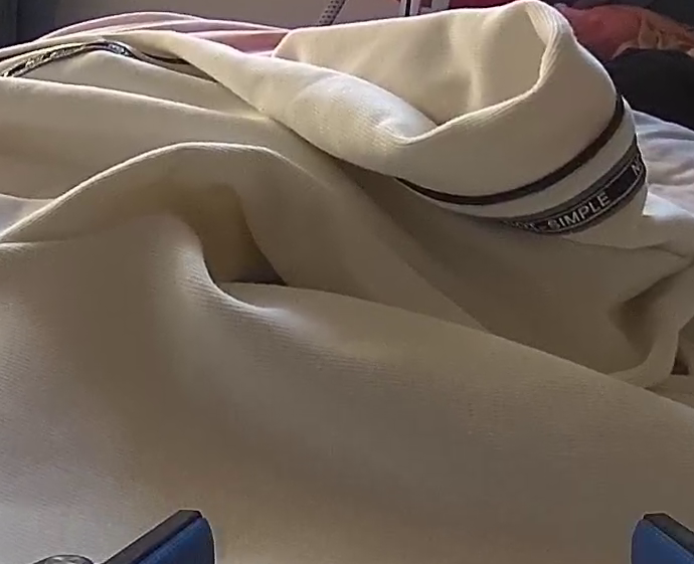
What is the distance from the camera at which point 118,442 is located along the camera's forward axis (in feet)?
0.636

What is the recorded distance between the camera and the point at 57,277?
23.2cm

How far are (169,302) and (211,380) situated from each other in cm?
3.2

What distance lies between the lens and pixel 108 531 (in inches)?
6.66

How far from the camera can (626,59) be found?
1.145 metres

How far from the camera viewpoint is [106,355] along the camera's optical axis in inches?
8.48

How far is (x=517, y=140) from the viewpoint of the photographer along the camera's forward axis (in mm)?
233

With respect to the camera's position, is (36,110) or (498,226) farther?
(36,110)

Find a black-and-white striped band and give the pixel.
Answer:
(580,191)

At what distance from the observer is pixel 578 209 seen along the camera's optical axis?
24.9 centimetres

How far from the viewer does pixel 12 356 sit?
21.0 cm

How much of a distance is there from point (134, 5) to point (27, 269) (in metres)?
1.744

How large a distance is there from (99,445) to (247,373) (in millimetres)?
48

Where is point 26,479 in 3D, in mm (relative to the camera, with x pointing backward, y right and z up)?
(-176, -84, -49)

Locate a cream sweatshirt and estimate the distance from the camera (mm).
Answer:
(37, 327), 220 mm

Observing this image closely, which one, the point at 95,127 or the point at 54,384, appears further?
the point at 95,127

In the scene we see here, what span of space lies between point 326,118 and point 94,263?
3.77 inches

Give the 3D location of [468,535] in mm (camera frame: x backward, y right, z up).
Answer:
(-184, 31, -65)

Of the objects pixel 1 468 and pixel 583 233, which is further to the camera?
pixel 583 233
